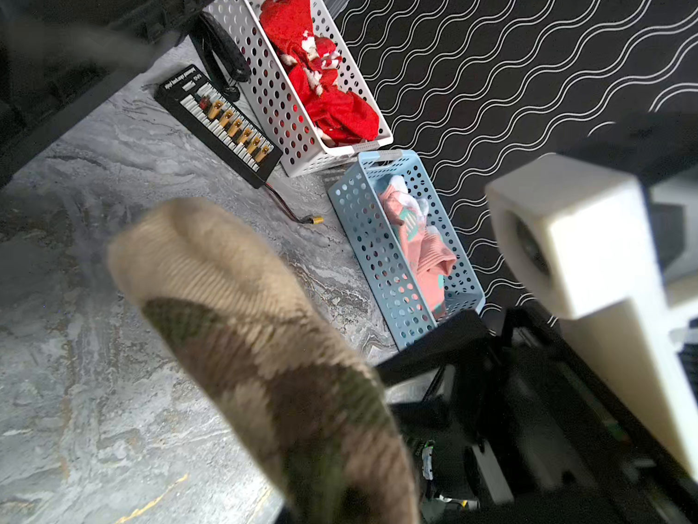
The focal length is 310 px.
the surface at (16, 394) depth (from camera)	20.2 centimeters.
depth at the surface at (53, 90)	17.2 centimeters.
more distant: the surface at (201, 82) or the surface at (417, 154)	The surface at (417, 154).
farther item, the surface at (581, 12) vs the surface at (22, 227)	The surface at (581, 12).
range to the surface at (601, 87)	45.2 centimeters.
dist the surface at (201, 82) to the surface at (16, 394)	32.0 centimeters.
